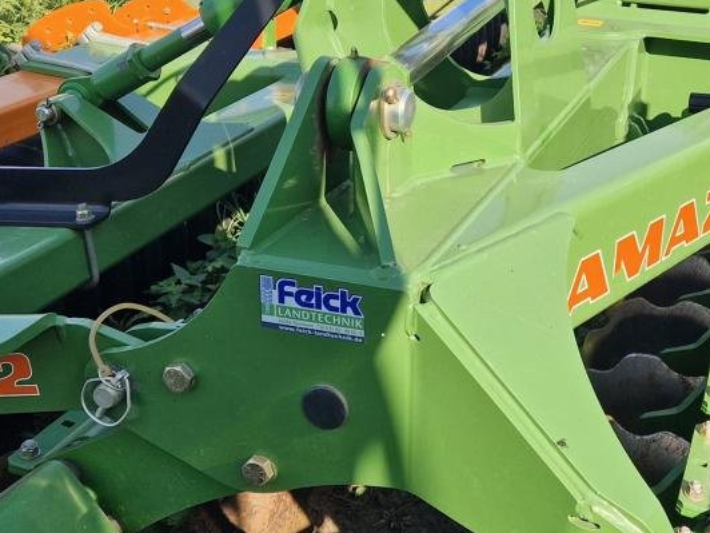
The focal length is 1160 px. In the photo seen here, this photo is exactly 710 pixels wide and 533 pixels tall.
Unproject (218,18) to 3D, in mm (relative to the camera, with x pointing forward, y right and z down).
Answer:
(2255, -257, -476)

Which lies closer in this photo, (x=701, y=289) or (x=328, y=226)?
(x=328, y=226)

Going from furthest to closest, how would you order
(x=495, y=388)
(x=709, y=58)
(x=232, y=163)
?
(x=709, y=58)
(x=232, y=163)
(x=495, y=388)

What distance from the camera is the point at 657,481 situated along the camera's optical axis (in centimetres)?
220

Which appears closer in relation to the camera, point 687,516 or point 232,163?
point 687,516

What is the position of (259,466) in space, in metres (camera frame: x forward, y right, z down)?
(1.72, -0.13, 0.29)

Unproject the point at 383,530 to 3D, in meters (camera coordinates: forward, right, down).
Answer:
(2.85, 0.07, 0.64)

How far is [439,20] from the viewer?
2.15 meters

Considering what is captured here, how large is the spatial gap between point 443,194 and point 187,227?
1.70 meters

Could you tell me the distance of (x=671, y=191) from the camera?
2061mm

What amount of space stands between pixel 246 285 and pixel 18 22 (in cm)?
532

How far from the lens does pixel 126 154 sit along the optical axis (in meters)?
2.56

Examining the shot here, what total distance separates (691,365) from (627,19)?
44.1 inches

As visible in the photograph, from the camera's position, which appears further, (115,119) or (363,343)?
(115,119)

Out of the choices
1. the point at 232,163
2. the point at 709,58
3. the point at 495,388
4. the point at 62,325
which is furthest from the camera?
the point at 709,58

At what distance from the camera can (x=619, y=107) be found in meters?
2.87

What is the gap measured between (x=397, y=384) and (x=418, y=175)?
0.41m

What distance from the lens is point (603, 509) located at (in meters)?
1.48

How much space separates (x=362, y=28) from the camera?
2.36 m

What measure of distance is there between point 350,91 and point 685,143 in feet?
2.54

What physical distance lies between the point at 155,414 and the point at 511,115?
0.86 meters

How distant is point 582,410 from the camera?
1.58 meters

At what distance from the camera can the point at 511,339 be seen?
161cm
